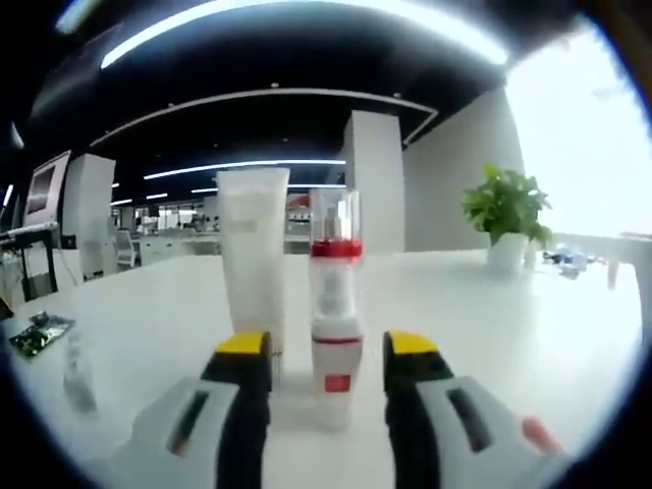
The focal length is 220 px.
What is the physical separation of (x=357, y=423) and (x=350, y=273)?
4.64 inches

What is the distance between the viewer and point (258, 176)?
6.12 inches

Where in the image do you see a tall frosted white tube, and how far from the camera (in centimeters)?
(251,265), 15.5 centimeters

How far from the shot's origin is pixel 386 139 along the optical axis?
9.089 feet

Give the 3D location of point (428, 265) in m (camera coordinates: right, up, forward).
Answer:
(0.392, -0.088, 0.742)

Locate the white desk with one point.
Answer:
(530, 317)

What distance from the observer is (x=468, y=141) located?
2.04 meters

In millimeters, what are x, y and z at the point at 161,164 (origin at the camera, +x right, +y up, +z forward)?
(-3810, 1810, 3676)

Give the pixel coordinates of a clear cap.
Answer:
(334, 216)

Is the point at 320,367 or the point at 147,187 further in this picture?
the point at 147,187

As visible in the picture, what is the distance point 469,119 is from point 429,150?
975 millimetres

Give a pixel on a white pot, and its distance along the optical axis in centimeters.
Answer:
(506, 253), 49.4 centimeters

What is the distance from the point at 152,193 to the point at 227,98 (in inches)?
141.00

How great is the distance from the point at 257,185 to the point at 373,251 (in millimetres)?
2827

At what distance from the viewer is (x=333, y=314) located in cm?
10.3

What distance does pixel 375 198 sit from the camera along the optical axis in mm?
2834

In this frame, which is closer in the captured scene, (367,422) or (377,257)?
(367,422)

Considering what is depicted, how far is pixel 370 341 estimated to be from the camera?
24.2cm

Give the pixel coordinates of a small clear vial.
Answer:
(78, 372)

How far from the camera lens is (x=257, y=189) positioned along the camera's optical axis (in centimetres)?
15.5

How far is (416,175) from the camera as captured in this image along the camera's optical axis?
3.31 metres

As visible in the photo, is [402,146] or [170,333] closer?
[170,333]

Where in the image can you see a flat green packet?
(37, 332)
